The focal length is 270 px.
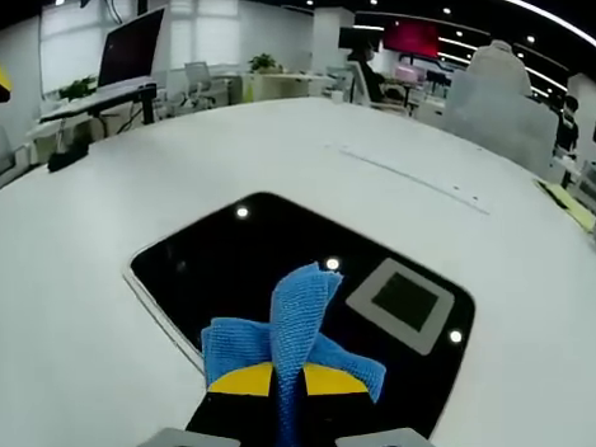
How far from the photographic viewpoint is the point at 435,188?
1.133 ft

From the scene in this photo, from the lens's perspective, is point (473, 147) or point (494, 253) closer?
point (494, 253)

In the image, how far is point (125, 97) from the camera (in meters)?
0.55

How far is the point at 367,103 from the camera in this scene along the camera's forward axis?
1.91 meters

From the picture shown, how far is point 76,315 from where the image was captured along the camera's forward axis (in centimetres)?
13.1

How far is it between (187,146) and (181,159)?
0.07 m

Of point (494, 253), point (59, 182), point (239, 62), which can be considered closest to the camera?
point (494, 253)

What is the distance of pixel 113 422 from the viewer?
8.2 cm

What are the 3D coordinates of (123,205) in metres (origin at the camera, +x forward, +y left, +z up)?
(0.254, 0.194, 0.025)

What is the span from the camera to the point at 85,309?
137 millimetres

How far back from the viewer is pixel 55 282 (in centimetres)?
15.0

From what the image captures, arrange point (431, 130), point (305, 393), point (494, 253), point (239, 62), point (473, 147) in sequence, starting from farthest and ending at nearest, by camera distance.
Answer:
point (239, 62) > point (431, 130) > point (473, 147) > point (494, 253) > point (305, 393)

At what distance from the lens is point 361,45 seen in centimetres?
193.9

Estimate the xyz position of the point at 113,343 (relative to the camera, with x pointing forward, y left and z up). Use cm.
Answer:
(12.2, 11.1, -7.1)

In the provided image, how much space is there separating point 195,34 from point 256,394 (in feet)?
17.57

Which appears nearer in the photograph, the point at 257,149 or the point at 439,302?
the point at 439,302

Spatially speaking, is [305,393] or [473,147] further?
[473,147]

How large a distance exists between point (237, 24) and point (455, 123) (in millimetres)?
5207

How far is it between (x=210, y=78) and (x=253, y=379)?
4.42m

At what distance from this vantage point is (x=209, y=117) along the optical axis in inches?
24.75

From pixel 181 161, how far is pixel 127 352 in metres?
0.30

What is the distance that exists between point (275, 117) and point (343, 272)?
54.4 centimetres

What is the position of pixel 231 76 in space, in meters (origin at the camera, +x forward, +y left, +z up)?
(3.781, 1.008, 2.408)
